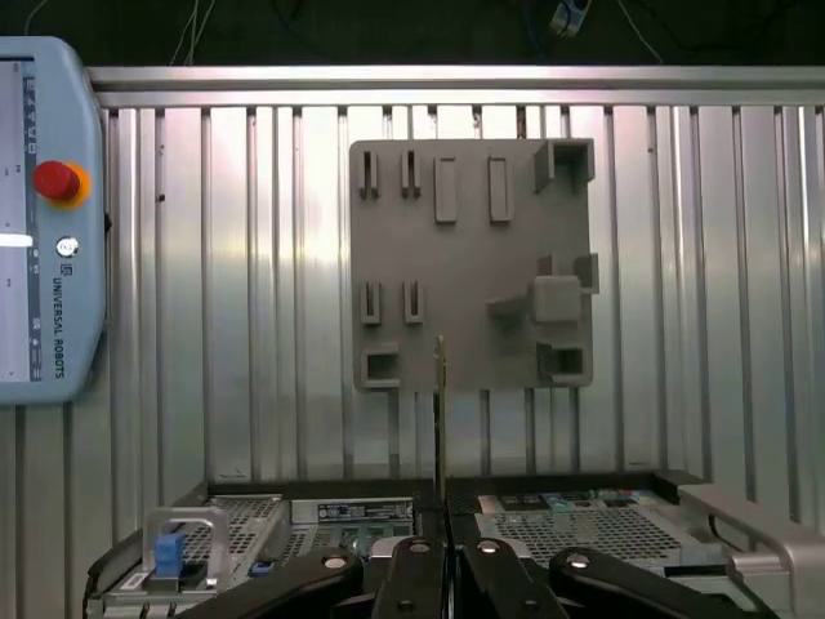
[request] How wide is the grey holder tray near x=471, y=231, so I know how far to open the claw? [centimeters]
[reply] 20.2
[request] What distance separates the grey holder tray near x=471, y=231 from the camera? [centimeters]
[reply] 44.2
